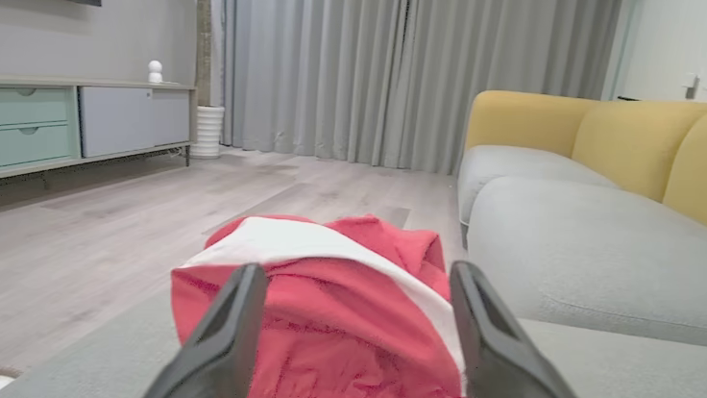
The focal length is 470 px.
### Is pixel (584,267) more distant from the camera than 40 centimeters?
Yes

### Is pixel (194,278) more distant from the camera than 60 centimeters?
No

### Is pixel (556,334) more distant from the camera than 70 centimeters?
No

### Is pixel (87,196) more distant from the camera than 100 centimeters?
Yes

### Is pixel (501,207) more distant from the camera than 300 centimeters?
No

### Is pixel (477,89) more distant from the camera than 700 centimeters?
No

